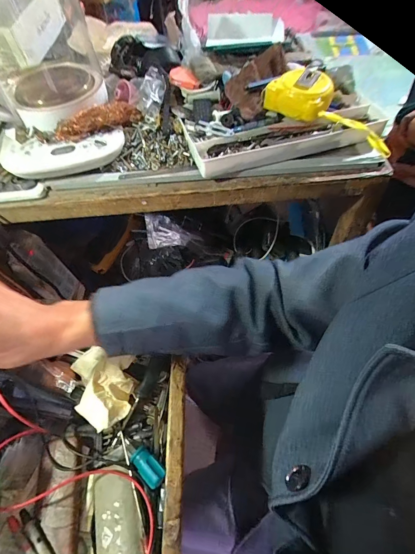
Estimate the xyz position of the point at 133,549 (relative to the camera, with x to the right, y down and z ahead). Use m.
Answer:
(-0.088, 0.322, 0.366)

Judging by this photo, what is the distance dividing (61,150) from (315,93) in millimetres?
344

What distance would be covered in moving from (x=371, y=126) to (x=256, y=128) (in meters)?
0.156

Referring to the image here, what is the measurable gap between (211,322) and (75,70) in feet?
1.416

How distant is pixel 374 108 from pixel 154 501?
1.758 m

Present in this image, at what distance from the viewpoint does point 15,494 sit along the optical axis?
39.9cm

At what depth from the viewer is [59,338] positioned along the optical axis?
299mm

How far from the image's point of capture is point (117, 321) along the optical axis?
0.316 metres

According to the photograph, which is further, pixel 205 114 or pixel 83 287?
pixel 83 287

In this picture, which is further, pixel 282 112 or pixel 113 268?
pixel 113 268

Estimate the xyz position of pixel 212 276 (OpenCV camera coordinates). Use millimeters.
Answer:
(6, 0, 356)

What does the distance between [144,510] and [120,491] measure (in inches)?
1.51

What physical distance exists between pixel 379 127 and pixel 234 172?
0.696 feet

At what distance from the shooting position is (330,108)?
442 millimetres

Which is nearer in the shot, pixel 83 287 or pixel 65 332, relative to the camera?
pixel 65 332

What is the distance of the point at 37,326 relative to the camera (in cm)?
28.6

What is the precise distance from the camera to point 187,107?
1.521 ft

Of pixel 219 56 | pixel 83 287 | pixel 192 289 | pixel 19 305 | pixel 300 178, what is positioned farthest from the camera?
pixel 83 287

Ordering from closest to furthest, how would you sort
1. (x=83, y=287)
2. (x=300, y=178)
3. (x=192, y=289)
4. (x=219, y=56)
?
(x=192, y=289) < (x=300, y=178) < (x=219, y=56) < (x=83, y=287)

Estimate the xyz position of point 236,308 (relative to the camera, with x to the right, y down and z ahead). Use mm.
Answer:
(33, 35, 348)

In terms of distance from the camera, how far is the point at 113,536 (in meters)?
0.373

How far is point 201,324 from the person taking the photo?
13.48 inches

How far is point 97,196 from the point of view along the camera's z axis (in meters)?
0.427
